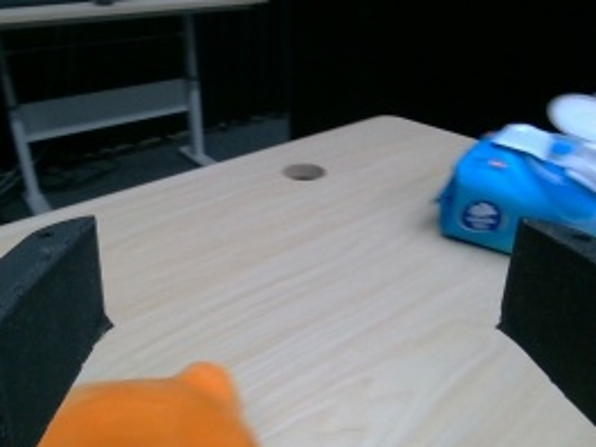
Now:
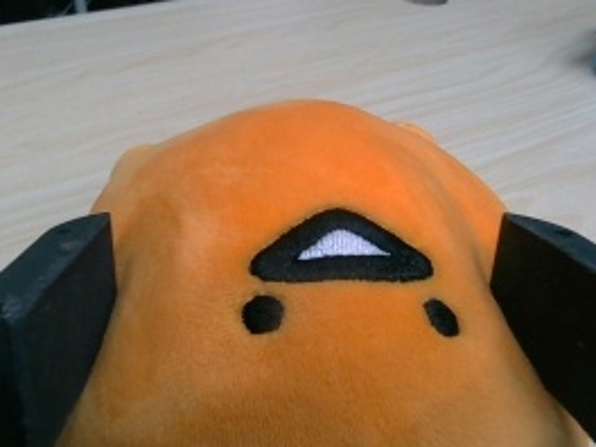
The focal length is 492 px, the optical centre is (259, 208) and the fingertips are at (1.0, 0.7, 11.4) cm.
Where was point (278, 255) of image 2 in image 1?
out of view
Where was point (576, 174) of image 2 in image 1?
[413, 346]
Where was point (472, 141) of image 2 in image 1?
[328, 323]
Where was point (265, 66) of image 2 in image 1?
[158, 265]
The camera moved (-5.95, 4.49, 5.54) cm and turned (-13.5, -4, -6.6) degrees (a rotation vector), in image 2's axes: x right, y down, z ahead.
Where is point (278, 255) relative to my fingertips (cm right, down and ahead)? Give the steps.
Same point in image 1: out of view, so can't triangulate
Depth ≈ 8.8 cm
Right of the camera = (x − centre x) × depth / focal length = (278 − 259) × 8.8 / 492 = 0.3 cm
Down from the camera = (y − centre y) × depth / focal length = (255 − 208) × 8.8 / 492 = 0.8 cm
Offset = (right, down, depth) − fingertips = (0.3, 0.8, 8.8) − (1.0, 0.7, 11.4) = (-0.7, 0.1, -2.6) cm
Is that point where the fingertips would close? yes
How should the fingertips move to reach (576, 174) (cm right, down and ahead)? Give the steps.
Same point in image 1: (413, 346)
Lens distortion: small
Without the rotation = (413, 346) rotated by (13.5, 4, 6.6) degrees = (434, 247)
Parallax in x = 434 − 576 = -142 px
Pixels from centre = 434 − 259 = 175 px
Depth = (focal length × move right − pixels from centre × move ahead) / parallax = (492 × (-5.95) − 175 × 5.54) / (-142) = (-2927.4 − 969.5) / (-142) = -3896.9 / (-142) = 27.4 cm
Right of the camera ≈ 17.8 cm
Down from the camera ≈ -1.9 cm
Offset = (right, down, depth) − fingertips = (17.8, -1.9, 27.4) − (1.0, 0.7, 11.4) = (16.8, -2.6, 16.0) cm
Is that point where the fingertips would close? no
